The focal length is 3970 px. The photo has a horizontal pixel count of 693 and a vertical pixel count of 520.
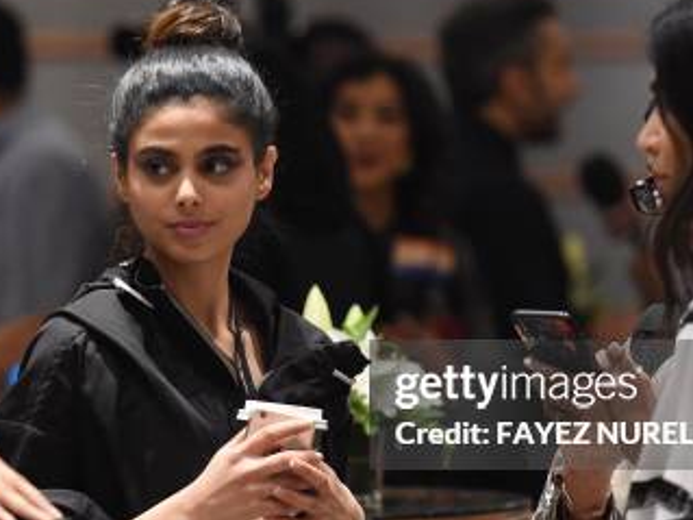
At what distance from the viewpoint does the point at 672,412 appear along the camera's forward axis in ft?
15.0

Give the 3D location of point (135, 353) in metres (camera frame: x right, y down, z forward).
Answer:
(-0.26, 0.11, 4.84)

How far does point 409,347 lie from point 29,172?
15.7 feet

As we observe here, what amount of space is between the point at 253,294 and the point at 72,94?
822 cm

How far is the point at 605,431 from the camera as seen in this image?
485 cm

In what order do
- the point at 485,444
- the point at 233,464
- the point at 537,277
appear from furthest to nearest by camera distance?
the point at 537,277, the point at 485,444, the point at 233,464

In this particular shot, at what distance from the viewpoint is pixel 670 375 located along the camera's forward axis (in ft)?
15.2

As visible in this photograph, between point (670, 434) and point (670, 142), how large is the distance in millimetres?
473

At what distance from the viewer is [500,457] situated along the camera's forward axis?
5.48 m

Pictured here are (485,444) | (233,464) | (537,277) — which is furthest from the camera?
(537,277)

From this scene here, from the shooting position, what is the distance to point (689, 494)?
14.5 ft

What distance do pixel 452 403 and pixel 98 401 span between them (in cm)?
87

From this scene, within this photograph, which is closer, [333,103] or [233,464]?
[233,464]

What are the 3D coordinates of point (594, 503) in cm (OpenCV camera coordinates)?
(31, 31, 501)

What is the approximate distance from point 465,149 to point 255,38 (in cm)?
120

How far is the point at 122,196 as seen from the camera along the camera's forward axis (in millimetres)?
5152

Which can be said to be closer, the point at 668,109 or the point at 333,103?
the point at 668,109

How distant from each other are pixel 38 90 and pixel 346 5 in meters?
1.38

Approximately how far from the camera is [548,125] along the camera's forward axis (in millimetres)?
10060

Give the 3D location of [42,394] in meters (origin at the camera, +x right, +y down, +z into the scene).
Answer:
(-0.37, 0.16, 4.84)

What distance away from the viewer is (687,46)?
481 centimetres

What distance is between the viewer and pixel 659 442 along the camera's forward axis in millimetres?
4585
